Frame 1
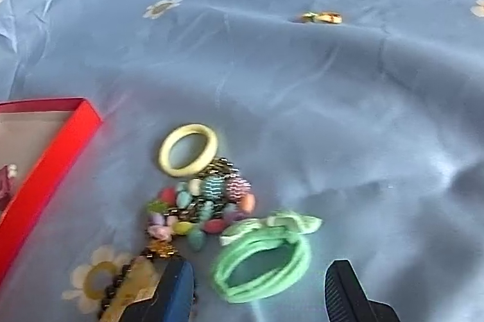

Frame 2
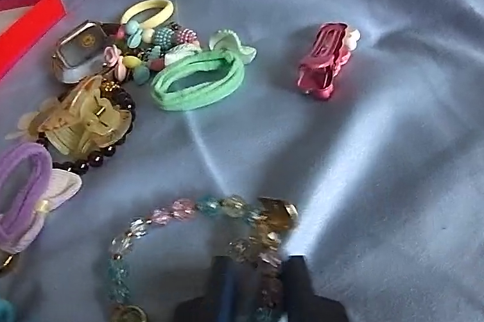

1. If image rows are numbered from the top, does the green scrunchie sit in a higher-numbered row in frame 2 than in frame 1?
no
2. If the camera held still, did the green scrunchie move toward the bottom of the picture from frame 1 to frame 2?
no
